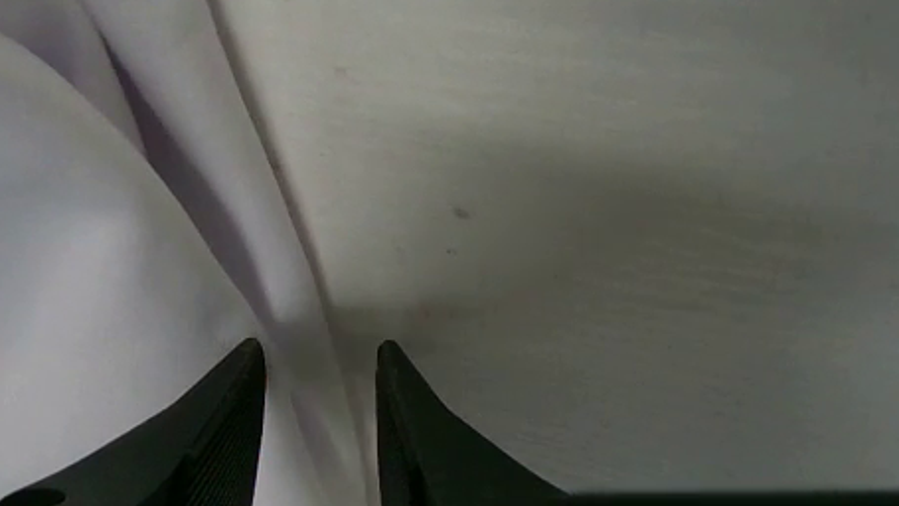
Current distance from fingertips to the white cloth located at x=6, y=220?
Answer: 68 mm
